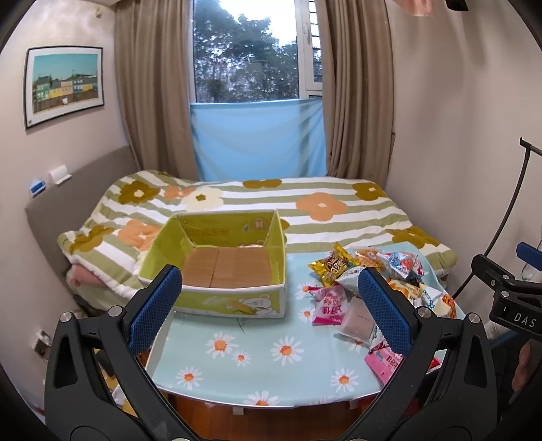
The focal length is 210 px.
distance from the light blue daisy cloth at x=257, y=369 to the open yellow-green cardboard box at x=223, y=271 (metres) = 0.29
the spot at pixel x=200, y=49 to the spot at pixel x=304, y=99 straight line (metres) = 0.96
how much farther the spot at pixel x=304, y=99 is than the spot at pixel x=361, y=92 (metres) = 0.25
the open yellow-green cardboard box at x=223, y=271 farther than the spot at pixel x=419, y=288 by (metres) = 0.16
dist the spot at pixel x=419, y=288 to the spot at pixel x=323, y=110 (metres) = 1.33
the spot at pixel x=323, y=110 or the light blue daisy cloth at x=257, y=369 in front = light blue daisy cloth at x=257, y=369
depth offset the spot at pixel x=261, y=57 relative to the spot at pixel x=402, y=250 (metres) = 0.76
